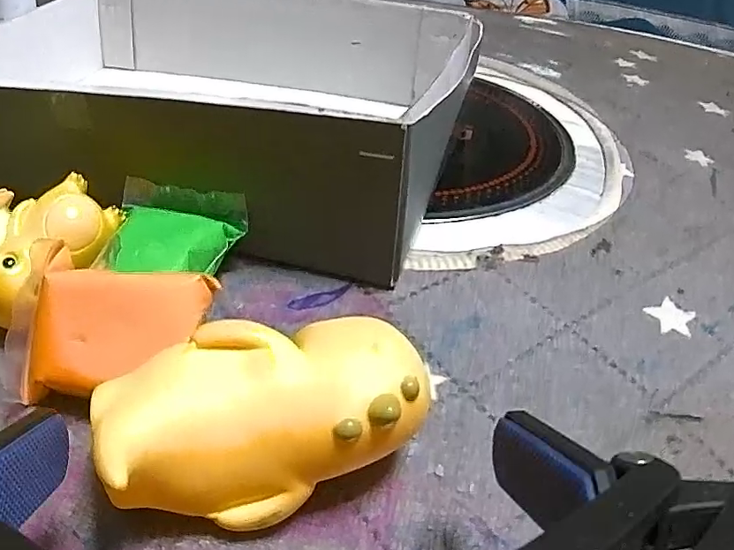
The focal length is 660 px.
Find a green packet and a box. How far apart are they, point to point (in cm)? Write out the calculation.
Green packet: pixel (174, 229), depth: about 25.6 cm
Box: pixel (331, 141), depth: about 23.7 cm
Gap in the image plane: about 6.8 cm
Depth gap = 25.6 - 23.7 = 1.9 cm
Straight-line distance = sqrt(gap in the image plane^2 + depth gap^2) = sqrt(6.8^2 + 1.9^2) = 7.1 cm
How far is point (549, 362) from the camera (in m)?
0.23
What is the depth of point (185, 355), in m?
0.17
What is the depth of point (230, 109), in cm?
24.3
